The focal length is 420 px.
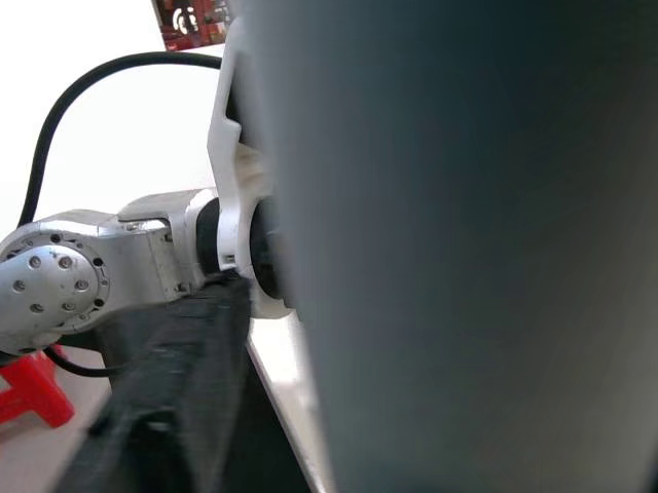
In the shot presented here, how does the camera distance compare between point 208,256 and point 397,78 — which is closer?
point 397,78

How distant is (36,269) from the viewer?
0.184m

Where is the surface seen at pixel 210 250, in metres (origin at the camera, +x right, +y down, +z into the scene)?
(-0.048, 0.003, 0.169)

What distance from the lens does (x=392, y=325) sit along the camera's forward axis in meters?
0.057

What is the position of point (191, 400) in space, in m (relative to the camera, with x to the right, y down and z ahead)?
(-0.021, 0.024, 0.063)

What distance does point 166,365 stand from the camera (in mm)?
65

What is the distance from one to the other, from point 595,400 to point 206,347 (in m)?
0.058

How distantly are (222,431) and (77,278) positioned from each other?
0.150 m

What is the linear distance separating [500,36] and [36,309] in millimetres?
222

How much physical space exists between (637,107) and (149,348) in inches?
2.90

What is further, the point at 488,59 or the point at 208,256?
the point at 208,256

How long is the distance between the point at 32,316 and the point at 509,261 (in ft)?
0.711

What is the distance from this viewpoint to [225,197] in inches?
5.98

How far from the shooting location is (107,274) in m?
0.187

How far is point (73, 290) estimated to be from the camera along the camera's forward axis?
18.8cm

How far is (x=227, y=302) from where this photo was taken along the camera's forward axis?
8.6 centimetres

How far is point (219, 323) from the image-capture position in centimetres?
7.8

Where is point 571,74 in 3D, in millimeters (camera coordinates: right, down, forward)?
(25, -17, 42)

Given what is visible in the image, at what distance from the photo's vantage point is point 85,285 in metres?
0.189

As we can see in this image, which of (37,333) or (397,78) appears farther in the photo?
(37,333)

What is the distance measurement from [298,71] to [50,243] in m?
0.181
